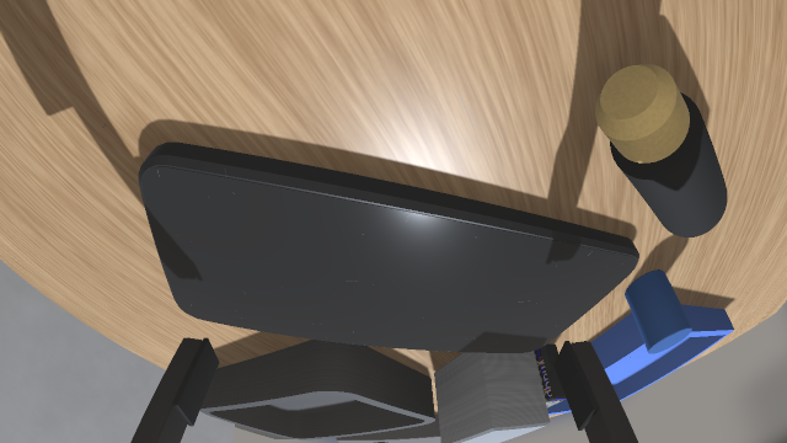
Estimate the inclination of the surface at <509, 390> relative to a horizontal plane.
~90 deg.

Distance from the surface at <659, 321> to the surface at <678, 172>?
~0.087 m.

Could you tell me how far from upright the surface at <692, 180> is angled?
~89 deg.

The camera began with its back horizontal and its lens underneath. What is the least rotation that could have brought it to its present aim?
~46 deg.

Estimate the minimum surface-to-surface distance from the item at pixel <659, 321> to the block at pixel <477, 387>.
~0.051 m.

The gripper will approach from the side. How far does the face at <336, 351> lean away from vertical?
~0 deg.

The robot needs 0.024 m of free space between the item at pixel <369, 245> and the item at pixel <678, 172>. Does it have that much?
No.

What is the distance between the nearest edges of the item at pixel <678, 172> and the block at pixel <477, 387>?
~0.092 m.

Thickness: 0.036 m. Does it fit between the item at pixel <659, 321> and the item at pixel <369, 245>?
No.

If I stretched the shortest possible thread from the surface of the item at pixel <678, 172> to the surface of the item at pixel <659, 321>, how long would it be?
~0.048 m.

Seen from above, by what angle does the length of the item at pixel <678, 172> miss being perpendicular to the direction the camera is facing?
~35 deg.

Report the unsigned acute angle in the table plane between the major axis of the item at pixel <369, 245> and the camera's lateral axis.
~17 deg.

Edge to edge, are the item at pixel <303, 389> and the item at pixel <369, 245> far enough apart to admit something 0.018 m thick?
No.

